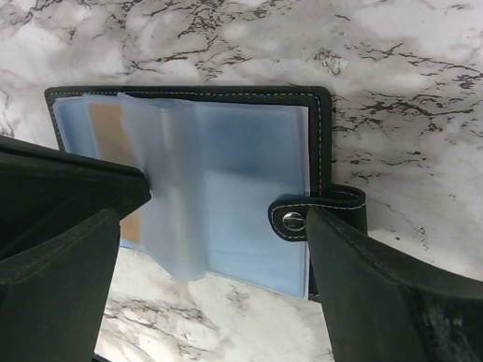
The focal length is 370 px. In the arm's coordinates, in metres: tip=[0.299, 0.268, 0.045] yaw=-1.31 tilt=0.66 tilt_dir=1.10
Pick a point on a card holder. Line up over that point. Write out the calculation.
Card holder: pixel (220, 152)
Spot straight below the gripper: (237, 192)
Error right in the image ≈ -0.007 m
Error up in the image ≈ 0.019 m
Image right, in the arm's axes = (cos(yaw), sin(yaw)) = (cos(-1.31), sin(-1.31)) = (0.258, -0.966)
Image up, in the arm's axes = (-sin(yaw), cos(yaw)) = (0.966, 0.258)
Move = error right × image right + error up × image up = -0.007 × (0.258, -0.966) + 0.019 × (0.966, 0.258) = (0.017, 0.012) m
New position = tip + move = (0.299, 0.268) + (0.017, 0.012) = (0.316, 0.280) m
Length of the move = √(0.017² + 0.012²) = 0.021 m
Lined up before moving (within 0.02 m)? 0.021 ≥ 0.02, so no
